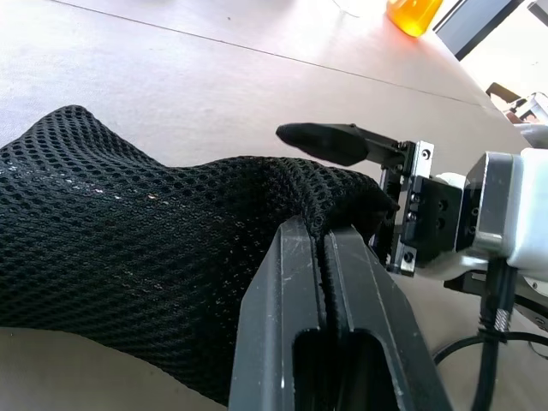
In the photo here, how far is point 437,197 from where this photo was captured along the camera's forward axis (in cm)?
15.5

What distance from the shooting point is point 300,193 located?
3.69 inches

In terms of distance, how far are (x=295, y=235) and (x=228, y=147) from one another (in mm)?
148

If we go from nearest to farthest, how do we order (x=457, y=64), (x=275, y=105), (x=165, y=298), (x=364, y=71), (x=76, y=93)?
(x=165, y=298)
(x=76, y=93)
(x=275, y=105)
(x=364, y=71)
(x=457, y=64)

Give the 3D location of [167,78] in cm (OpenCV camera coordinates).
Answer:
(-6.9, -8.3, 22.0)

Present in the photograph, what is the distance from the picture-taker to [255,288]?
0.213 feet

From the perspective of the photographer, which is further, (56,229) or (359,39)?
(359,39)

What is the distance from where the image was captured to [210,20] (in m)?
0.290

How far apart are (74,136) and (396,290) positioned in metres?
0.129

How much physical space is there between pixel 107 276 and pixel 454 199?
14.4 cm

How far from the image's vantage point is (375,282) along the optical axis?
2.55 inches

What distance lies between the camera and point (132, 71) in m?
0.207

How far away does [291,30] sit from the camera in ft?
1.212

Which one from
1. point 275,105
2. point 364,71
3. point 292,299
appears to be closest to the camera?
point 292,299

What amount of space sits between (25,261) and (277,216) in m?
0.077

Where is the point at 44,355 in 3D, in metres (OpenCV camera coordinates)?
(-0.074, 0.049, 0.109)

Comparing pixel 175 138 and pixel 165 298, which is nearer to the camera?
pixel 165 298

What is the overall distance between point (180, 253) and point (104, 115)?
0.118m

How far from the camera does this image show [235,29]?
30.6cm

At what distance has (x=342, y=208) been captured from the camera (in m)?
0.085

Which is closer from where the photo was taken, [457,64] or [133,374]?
[133,374]

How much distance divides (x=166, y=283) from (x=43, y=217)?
4.4 cm

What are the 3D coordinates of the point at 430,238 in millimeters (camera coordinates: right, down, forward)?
(70, 15, 153)
